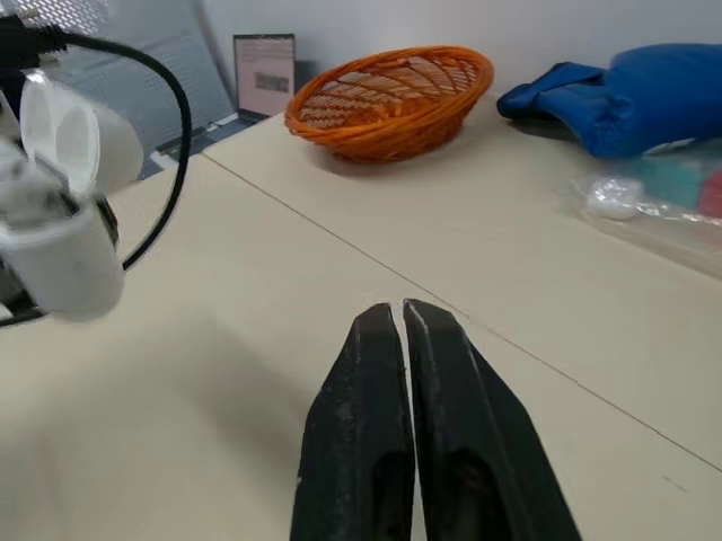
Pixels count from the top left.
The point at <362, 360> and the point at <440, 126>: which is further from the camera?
the point at <440, 126>
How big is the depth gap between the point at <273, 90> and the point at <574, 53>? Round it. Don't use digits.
forty-seven centimetres
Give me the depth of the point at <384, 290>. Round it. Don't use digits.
forty-one centimetres
